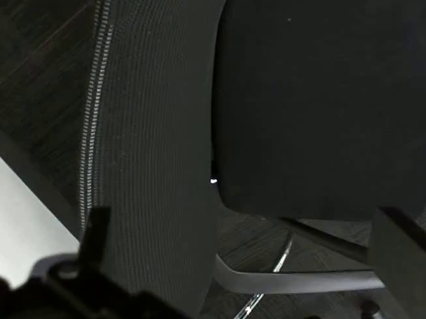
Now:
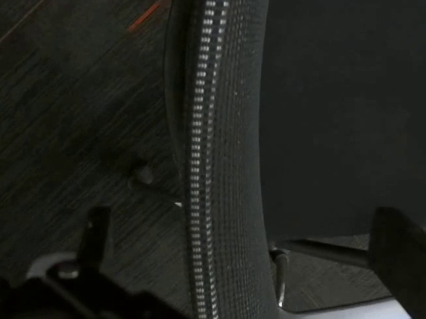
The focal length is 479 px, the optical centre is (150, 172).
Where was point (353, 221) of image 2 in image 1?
[322, 208]
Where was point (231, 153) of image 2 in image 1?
[113, 187]
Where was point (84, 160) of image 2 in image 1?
hidden
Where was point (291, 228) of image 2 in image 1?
[269, 205]
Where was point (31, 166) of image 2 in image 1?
hidden
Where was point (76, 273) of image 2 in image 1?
on the gripper
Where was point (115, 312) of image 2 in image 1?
on the gripper
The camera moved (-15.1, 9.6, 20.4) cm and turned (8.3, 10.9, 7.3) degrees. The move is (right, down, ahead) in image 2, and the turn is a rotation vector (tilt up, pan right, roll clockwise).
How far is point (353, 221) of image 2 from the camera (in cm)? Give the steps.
In image 1: (322, 208)
Lens distortion: small
Without the rotation = (322, 208) rotated by (-8.3, -10.9, -7.3) degrees = (234, 260)
Shift in x = 234 − 353 = -119 px
Pixels from centre = 234 − 150 = 84 px
Depth = (focal length × move right − pixels from centre × move ahead) / shift = (479 × (-15.1) − 84 × 20.4) / (-119) = (-7232.9 − 1713.6) / (-119) = -8946.5 / (-119) = 75.2 cm
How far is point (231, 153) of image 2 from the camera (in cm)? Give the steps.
In image 1: (113, 187)
Lens distortion: small
Without the rotation = (113, 187) rotated by (-8.3, -10.9, -7.3) degrees = (24, 270)
Shift in x = 24 − 231 = -207 px
Pixels from centre = 24 − 150 = -126 px
Depth = (focal length × move right − pixels from centre × move ahead) / shift = (479 × (-15.1) − (-126) × 20.4) / (-207) = (-7232.9 − (-2570.4)) / (-207) = -4662.5 / (-207) = 22.5 cm
